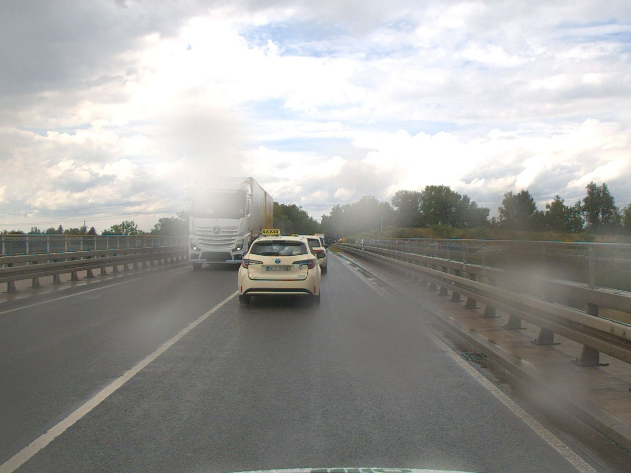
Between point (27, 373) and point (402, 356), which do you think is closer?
point (27, 373)

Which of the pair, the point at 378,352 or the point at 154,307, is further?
the point at 154,307

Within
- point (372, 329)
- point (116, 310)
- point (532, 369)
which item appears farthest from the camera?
point (116, 310)

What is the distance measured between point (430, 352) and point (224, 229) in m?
20.8

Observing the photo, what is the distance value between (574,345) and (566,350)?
0.22m

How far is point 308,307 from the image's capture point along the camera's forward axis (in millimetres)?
13275

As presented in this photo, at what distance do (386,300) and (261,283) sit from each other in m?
3.39

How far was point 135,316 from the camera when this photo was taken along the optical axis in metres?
11.5

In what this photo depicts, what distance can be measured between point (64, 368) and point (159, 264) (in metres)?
22.9

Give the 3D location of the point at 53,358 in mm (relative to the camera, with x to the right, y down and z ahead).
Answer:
(-3150, 1402, 7717)

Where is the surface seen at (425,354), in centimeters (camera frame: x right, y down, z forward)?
(141, 144, 818)

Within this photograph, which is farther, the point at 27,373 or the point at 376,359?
the point at 376,359

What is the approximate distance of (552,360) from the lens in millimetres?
7234

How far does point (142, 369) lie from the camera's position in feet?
23.5

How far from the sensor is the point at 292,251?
13041 millimetres

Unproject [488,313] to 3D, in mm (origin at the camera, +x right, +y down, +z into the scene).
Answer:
(3007, 1279, 11001)

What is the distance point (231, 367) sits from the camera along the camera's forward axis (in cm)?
729

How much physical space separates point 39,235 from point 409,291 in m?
15.2

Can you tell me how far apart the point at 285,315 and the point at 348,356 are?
14.0 feet

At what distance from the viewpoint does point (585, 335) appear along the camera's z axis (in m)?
6.56

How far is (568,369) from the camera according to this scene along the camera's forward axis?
6766mm

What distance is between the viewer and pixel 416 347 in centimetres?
881

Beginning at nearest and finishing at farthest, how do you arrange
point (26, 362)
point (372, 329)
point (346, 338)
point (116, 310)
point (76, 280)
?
point (26, 362), point (346, 338), point (372, 329), point (116, 310), point (76, 280)
